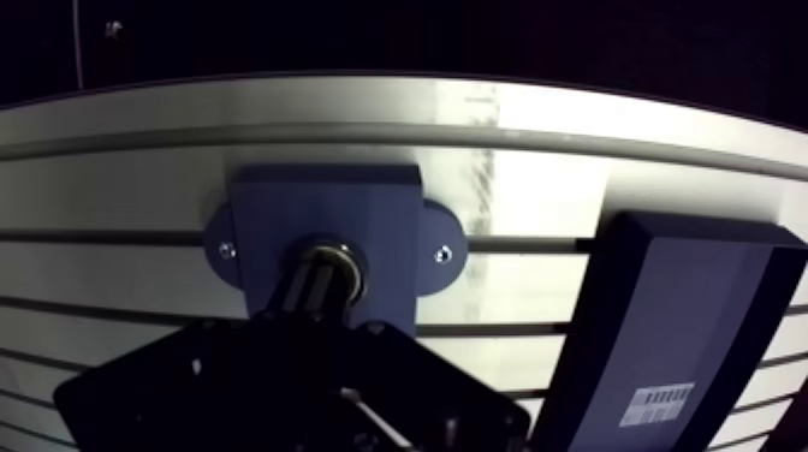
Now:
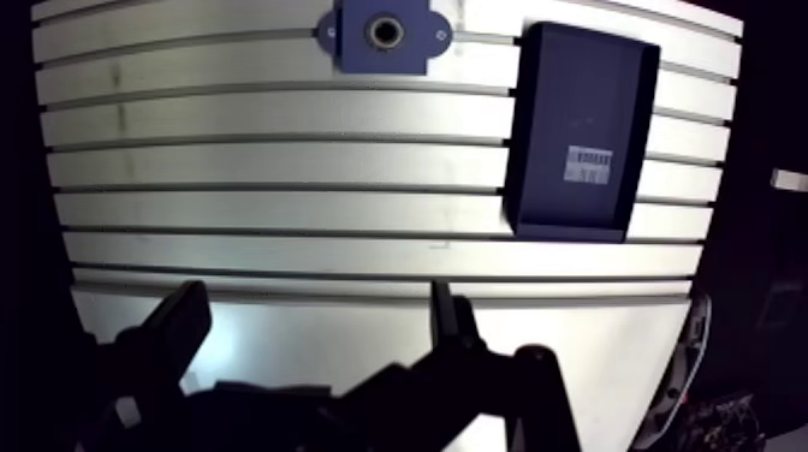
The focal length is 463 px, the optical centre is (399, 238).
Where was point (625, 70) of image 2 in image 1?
[744, 274]
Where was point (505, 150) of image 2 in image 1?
[539, 401]
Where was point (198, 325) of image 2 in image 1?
moved
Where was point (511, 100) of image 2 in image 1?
[558, 338]
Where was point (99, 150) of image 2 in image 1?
out of view
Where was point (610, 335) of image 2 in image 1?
out of view
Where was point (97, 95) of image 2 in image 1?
out of view
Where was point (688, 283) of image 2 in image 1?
out of view
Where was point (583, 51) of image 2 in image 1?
[693, 254]
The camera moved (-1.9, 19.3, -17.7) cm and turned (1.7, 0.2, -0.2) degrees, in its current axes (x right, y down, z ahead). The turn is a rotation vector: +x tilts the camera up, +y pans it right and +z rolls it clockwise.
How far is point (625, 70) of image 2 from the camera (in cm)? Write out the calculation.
Same point in image 1: (744, 274)
Lens distortion: too large to triangulate
Depth: about 39.2 cm
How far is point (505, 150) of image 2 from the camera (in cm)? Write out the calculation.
Same point in image 1: (539, 401)
Lens distortion: too large to triangulate
Depth: about 43.4 cm
